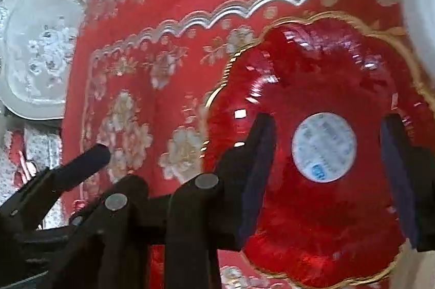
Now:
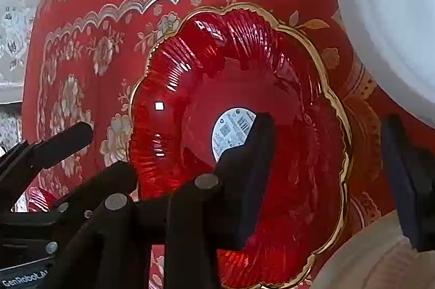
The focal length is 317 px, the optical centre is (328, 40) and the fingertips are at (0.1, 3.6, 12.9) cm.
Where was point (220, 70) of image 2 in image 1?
[305, 77]
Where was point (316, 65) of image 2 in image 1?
[410, 68]
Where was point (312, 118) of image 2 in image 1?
[408, 116]
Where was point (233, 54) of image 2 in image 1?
[319, 61]
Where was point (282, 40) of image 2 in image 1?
[373, 45]
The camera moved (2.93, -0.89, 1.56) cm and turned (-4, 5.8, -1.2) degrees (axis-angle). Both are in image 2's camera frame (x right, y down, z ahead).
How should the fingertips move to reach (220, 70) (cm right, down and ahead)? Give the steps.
Match in image 1: (305, 77)
Lens distortion: too large to triangulate
Depth ≈ 18.9 cm
Right of the camera ≈ -6.7 cm
Down from the camera ≈ 1.9 cm
From the fingertips = (right, down, depth) − fingertips = (-6.7, 1.9, 18.9) − (0.1, 3.6, 12.9) = (-6.8, -1.7, 6.0) cm
Is that point where the fingertips would close? no
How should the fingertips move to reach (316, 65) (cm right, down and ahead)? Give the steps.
Match in image 1: (410, 68)
Lens distortion: small
Corrected for the turn = (410, 68) rotated by (4, -5.8, 1.2) degrees = (376, 47)
Shift in x = 376 − 316 = 60 px
Pixels from centre = 376 − 328 = 48 px
Depth = (focal length × move right − pixels from centre × move ahead) ÷ shift = (317 × 2.93 − 48 × 1.56) ÷ 60 = (928.81 − 74.88) ÷ 60 = 853.93 ÷ 60 = 14.2 cm
Right of the camera = (x − centre x) × depth ÷ focal length = (316 − 328) × 14.2 ÷ 317 = -0.5 cm
Down from the camera = (y − centre y) × depth ÷ focal length = (65 − 40) × 14.2 ÷ 317 = 1.1 cm
From the fingertips = (right, down, depth) − fingertips = (-0.5, 1.1, 14.2) − (0.1, 3.6, 12.9) = (-0.6, -2.5, 1.3) cm
Is that point where the fingertips would close? no
